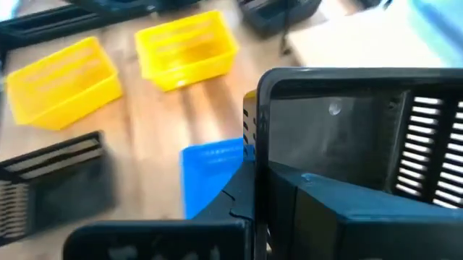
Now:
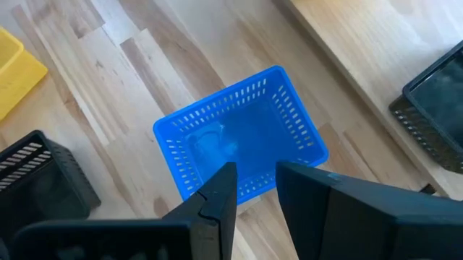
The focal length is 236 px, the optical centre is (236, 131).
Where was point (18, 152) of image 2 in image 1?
[80, 143]
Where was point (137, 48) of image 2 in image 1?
[190, 95]
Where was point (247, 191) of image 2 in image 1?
hidden
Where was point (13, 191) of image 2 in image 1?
[59, 174]
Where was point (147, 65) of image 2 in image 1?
[193, 109]
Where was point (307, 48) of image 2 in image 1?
hidden
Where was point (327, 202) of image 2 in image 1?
on the gripper
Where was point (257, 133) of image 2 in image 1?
hidden
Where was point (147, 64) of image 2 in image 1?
[193, 108]
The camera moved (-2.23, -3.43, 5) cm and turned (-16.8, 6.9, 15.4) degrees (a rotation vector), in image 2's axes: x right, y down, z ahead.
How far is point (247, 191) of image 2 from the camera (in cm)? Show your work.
Same point in image 1: hidden, so can't triangulate
Depth: about 25.2 cm
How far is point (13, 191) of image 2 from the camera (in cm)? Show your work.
Same point in image 1: (59, 174)
Lens distortion: small
Without the rotation = (59, 174) rotated by (16.8, -6.9, -15.4) degrees = (29, 158)
Parallax in y = 158 - 191 = -33 px
Pixels from centre = 158 - 131 = 27 px
Depth = (focal length * move down - pixels from centre * move ahead) / parallax = (236 * (-3.43) - 27 * 5) / (-33) = (-809.48 - 135) / (-33) = -944.48 / (-33) = 28.6 cm
